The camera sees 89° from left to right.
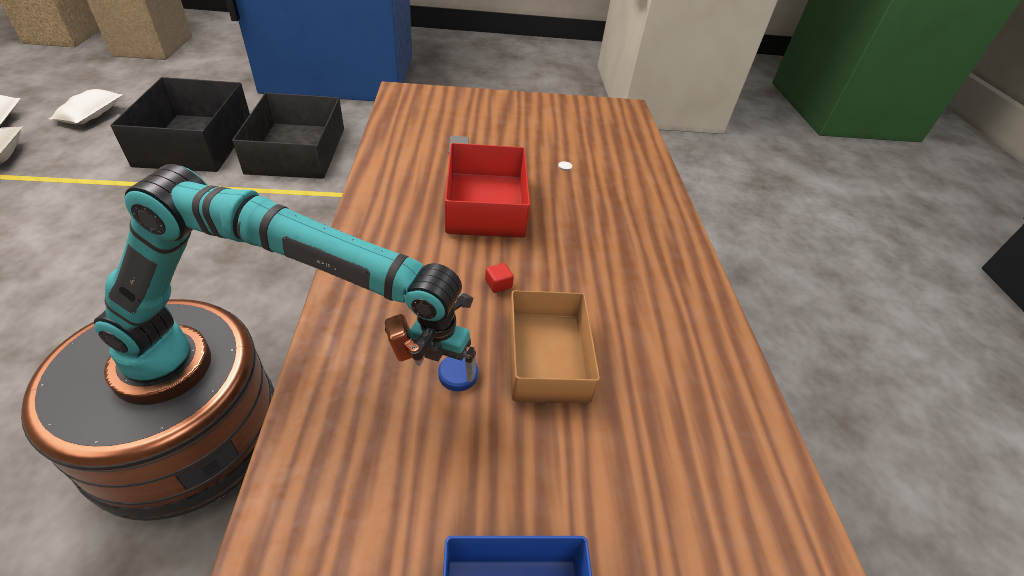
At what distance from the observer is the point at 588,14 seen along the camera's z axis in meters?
4.91

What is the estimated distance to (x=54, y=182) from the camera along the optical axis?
2823mm

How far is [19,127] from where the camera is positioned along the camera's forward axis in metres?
2.99

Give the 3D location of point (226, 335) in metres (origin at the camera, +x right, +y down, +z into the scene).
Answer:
(-0.903, 0.150, 1.655)

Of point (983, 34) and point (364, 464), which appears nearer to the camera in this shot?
point (364, 464)

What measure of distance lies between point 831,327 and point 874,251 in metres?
0.82

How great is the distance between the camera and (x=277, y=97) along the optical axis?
330.6 centimetres

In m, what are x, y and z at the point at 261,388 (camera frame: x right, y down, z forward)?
(-0.814, 0.326, 1.701)

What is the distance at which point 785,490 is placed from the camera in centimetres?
105.6

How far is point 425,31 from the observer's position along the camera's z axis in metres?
4.86

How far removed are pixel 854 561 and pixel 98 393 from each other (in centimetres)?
187.8

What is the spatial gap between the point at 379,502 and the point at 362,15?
331.5 centimetres

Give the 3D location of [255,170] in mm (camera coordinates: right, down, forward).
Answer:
(-1470, -673, 3001)

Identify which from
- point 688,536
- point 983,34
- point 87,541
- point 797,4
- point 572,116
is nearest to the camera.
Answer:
point 688,536

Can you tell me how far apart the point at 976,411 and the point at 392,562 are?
2.58 m

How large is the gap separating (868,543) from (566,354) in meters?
1.43

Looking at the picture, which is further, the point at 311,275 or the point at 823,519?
the point at 311,275

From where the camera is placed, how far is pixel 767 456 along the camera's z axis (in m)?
1.11

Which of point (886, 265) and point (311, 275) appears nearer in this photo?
point (311, 275)

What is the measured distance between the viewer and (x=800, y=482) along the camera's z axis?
1.07 metres

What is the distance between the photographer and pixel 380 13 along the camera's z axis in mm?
3376

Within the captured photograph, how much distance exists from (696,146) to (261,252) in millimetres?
2914

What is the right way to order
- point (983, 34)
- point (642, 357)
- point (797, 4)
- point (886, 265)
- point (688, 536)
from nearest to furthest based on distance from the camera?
point (688, 536), point (642, 357), point (886, 265), point (983, 34), point (797, 4)
